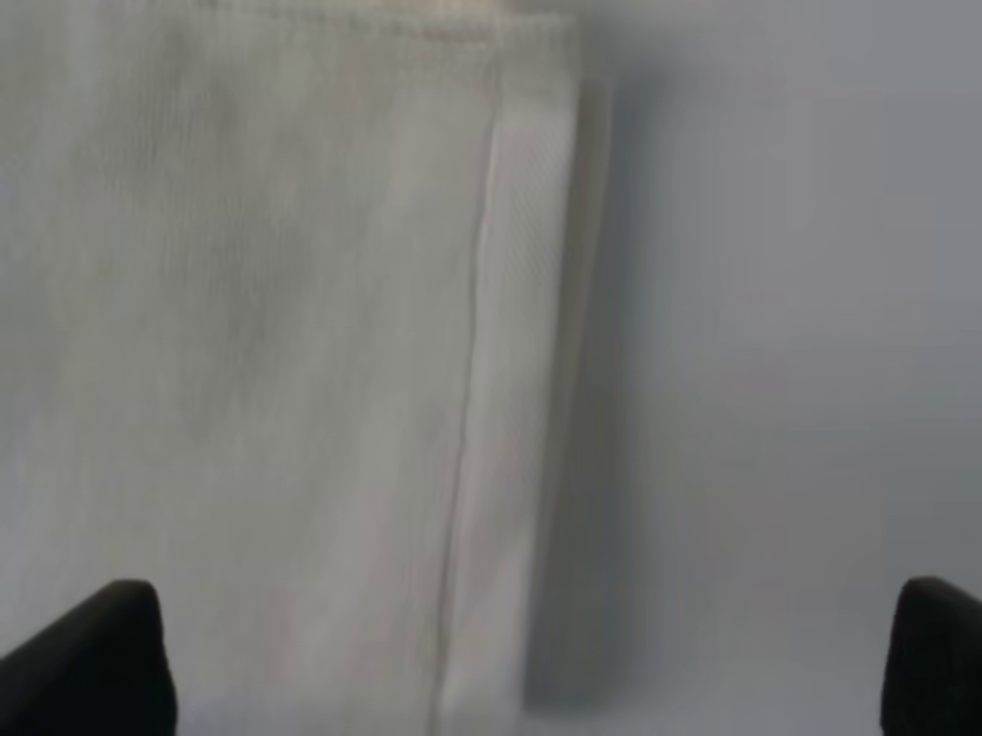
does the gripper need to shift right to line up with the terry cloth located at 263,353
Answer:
No
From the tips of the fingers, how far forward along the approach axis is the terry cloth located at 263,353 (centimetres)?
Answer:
10.0
